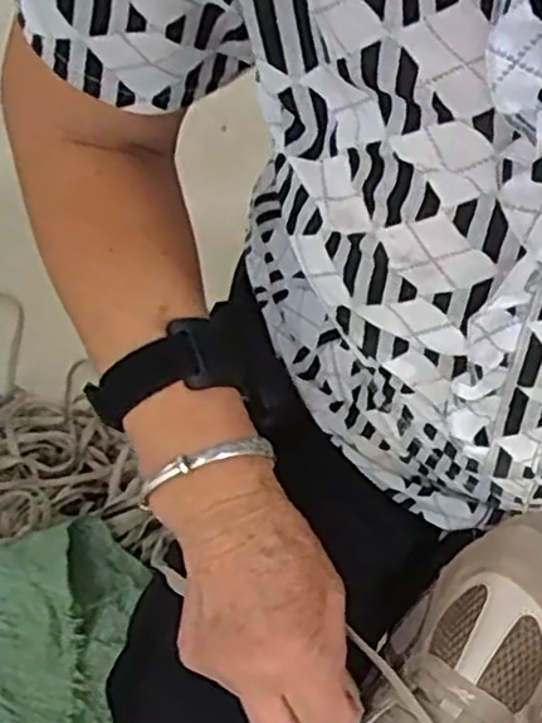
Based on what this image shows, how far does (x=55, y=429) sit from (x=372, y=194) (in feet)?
2.124

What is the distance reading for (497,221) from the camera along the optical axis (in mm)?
252

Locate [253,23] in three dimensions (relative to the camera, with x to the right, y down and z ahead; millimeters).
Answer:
(-3, -108, 263)

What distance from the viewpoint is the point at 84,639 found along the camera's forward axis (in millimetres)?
716

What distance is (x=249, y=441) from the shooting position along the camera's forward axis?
37.2 centimetres

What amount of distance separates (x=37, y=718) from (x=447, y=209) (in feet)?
2.073

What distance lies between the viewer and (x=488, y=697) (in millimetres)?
346

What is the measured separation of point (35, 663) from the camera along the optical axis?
2.343ft

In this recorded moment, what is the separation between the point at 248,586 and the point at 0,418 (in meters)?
0.594

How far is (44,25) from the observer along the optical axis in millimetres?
319

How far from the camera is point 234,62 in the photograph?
34.2 centimetres

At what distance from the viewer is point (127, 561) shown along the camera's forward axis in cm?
74.3

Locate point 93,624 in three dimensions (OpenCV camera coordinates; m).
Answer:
(-0.154, 0.240, 0.722)

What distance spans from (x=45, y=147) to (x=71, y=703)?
0.530 meters

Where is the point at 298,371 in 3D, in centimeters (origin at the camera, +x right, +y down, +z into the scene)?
(1.8, 0.7, 43.3)

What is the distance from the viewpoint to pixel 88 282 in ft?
1.190

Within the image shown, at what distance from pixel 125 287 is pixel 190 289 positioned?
1.31 inches

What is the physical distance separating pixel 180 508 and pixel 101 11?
0.200m
